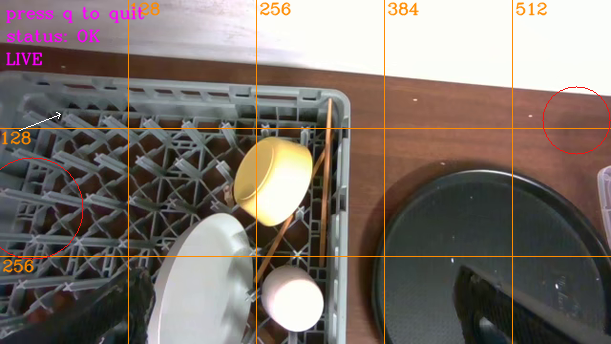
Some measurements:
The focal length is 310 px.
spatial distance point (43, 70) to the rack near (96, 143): 187 mm
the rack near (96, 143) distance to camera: 481 mm
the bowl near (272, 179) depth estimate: 363 mm
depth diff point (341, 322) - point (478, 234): -125 mm
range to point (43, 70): 528 mm
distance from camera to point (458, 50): 471 mm
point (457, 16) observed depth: 408 mm
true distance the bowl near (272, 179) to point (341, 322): 181 mm
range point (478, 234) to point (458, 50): 285 mm
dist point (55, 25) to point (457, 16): 605 mm
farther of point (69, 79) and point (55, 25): Point (55, 25)
